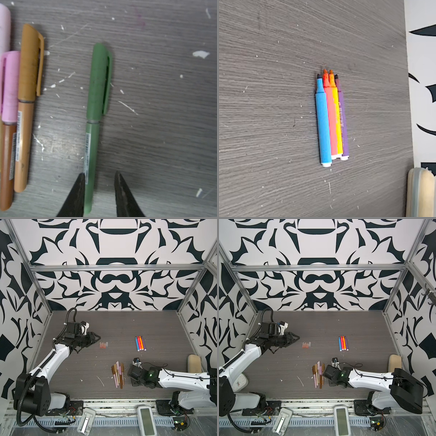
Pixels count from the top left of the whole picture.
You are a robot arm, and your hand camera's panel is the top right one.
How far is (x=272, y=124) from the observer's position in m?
0.34

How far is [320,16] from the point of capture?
454mm

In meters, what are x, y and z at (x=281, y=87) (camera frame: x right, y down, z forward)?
(-0.060, -0.024, 0.360)

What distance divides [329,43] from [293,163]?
19.3 cm

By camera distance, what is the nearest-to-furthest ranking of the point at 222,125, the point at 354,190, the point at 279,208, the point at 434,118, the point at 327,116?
the point at 222,125, the point at 279,208, the point at 327,116, the point at 354,190, the point at 434,118

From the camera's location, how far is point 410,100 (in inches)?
32.58

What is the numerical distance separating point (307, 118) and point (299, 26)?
119 mm

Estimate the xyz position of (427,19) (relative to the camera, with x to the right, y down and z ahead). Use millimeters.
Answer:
(248, -210, 816)

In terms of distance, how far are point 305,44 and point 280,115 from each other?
0.11 metres

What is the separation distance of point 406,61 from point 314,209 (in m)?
0.49

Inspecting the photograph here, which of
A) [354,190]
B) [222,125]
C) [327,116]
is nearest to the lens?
[222,125]

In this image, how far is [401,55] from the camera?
73.7 centimetres

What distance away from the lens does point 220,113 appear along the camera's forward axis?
27.9 cm

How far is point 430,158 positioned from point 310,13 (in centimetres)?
52.7

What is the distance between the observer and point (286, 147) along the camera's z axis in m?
0.36

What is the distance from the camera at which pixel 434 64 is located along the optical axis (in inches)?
31.52

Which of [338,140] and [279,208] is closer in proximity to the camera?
[279,208]

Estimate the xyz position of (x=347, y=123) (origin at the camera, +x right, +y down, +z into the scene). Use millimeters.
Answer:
(31, 26, 494)

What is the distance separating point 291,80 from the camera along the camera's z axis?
37.8 centimetres

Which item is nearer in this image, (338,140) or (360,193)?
(338,140)

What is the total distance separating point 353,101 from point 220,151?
0.29 m

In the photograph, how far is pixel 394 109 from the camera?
668 millimetres

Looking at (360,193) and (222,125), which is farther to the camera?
(360,193)
